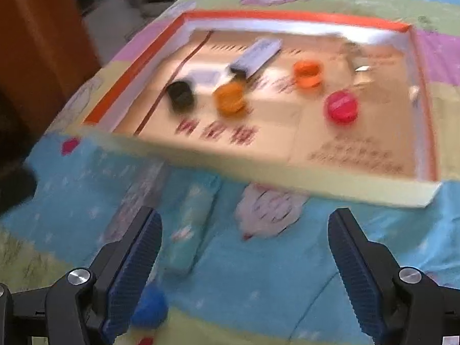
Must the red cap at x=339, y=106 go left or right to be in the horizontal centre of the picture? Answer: Left
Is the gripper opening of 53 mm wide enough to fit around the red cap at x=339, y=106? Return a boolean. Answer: True
